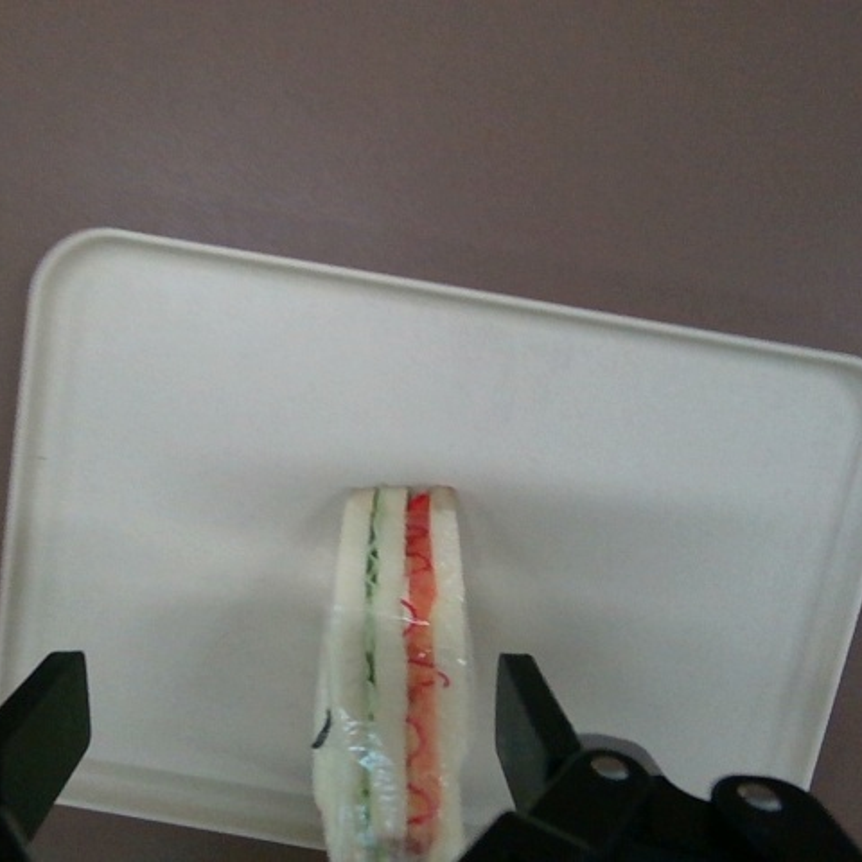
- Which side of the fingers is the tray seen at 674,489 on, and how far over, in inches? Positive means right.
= 6.1
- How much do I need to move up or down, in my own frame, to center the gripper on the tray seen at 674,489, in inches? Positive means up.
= 0.3
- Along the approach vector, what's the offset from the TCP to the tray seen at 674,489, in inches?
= 5.6
